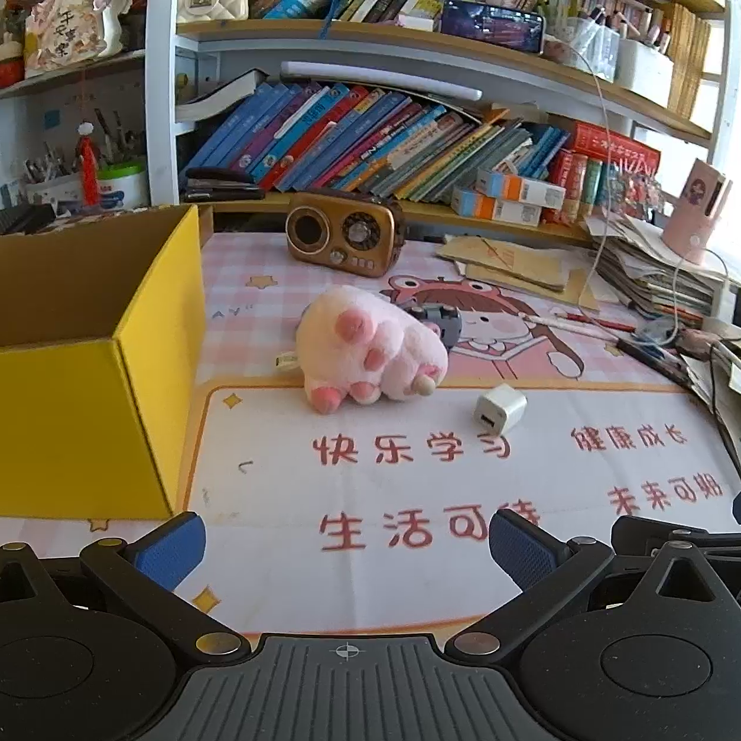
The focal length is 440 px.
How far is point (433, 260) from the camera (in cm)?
56.8
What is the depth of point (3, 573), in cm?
6.8
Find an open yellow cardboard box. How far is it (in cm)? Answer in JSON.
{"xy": [35, 379], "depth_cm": 15.4}
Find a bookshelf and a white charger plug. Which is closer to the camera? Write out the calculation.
Bookshelf: pixel (408, 148), depth ≈ 62.0 cm
White charger plug: pixel (500, 409), depth ≈ 29.3 cm
Depths: 29.3 < 62.0
Closer to the camera: white charger plug
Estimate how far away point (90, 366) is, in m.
0.157
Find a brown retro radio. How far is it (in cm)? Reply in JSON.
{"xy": [345, 234], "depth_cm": 47.6}
